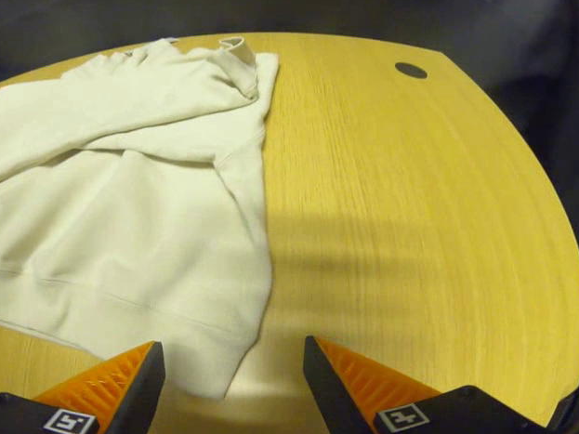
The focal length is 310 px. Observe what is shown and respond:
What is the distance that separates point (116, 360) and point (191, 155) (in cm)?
19.3

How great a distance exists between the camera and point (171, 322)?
0.550 feet

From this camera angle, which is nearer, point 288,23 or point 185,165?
point 185,165

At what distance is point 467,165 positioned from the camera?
0.916ft

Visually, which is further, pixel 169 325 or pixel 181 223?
pixel 181 223

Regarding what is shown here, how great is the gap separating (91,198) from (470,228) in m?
0.335

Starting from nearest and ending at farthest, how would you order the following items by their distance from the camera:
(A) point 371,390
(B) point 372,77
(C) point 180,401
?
(A) point 371,390 < (C) point 180,401 < (B) point 372,77

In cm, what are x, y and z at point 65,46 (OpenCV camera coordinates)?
(-47.5, -44.8, 42.3)

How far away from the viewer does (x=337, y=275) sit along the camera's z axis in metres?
0.202

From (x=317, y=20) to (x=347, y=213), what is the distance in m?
0.476

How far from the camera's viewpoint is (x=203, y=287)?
0.183 m

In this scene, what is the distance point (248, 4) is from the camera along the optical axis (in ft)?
1.370

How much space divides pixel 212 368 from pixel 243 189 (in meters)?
0.148

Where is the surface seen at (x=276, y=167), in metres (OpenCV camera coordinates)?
(-0.011, -0.049, 0.259)

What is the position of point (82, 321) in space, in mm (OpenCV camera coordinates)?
(-139, 83, 158)

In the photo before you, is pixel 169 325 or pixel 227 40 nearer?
pixel 169 325

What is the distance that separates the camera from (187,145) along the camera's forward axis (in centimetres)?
24.8

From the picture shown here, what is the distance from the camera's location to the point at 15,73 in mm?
433

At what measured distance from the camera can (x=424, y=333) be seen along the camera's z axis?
17.9 cm

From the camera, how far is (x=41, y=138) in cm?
23.4

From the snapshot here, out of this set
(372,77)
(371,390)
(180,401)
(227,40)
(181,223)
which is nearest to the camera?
(371,390)

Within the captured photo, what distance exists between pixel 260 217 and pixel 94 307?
0.141 m

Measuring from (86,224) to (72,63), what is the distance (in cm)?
54.2
